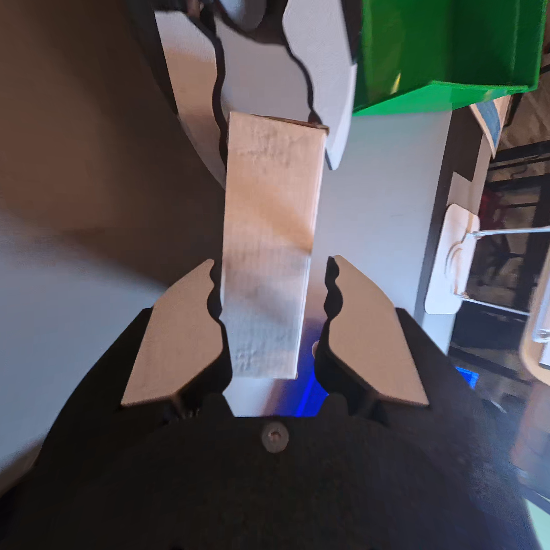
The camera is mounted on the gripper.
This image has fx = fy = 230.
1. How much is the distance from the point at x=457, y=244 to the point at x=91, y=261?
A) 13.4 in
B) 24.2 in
B
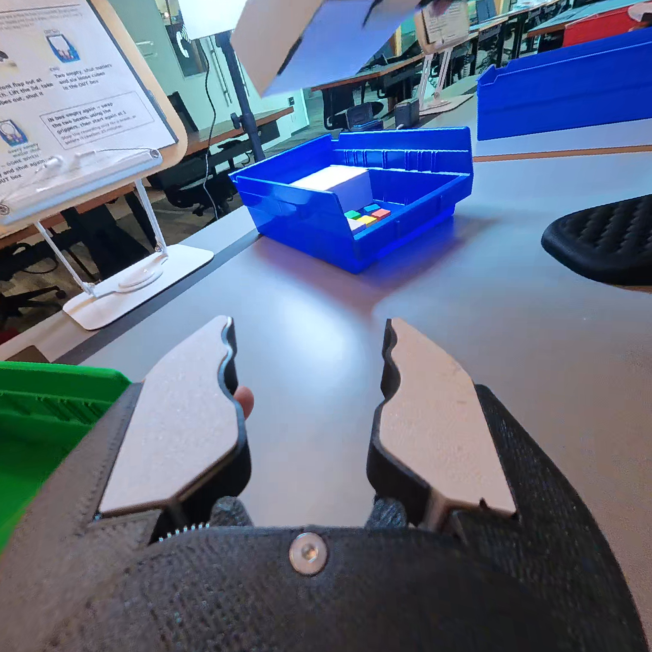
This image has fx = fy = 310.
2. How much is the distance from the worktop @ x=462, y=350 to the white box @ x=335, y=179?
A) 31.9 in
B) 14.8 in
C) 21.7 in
B
